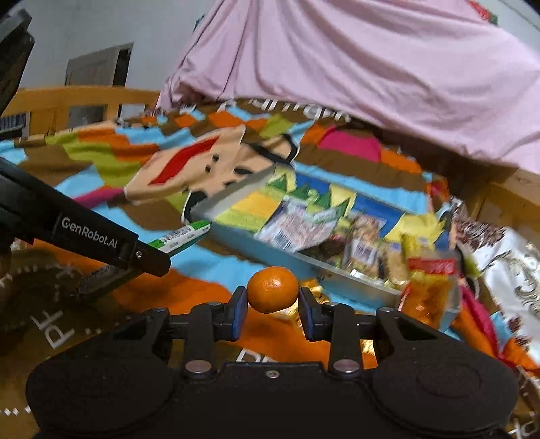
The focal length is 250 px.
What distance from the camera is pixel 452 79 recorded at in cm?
43.6

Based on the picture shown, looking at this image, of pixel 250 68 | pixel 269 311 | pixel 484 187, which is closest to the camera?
pixel 269 311

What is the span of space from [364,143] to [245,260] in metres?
0.439

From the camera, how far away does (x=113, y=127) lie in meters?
0.465

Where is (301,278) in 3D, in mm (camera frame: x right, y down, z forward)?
(31, 49, 272)

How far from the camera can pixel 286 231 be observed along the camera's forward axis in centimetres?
32.2

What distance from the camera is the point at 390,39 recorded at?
1.692 ft

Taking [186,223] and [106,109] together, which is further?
[106,109]

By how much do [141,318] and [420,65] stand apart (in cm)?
76.7

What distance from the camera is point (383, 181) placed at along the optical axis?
494 mm

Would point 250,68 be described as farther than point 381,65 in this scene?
Yes

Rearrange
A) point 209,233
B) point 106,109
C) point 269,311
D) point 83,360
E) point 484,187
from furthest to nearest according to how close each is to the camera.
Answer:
point 106,109 → point 484,187 → point 209,233 → point 269,311 → point 83,360

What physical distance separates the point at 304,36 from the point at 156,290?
34.42 inches

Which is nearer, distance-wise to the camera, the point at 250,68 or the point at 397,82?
the point at 397,82

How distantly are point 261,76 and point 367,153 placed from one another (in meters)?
0.456

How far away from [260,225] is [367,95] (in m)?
0.507

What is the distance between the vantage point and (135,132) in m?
0.473

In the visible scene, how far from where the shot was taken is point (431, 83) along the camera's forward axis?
46.8 cm

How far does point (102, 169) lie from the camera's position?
13.20 inches

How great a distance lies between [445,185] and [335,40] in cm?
54.5

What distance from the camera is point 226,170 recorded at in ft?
1.552

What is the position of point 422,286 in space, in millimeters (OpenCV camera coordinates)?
(141, 51, 206)

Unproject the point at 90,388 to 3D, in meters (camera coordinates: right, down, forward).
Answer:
(-0.042, 0.036, 0.038)
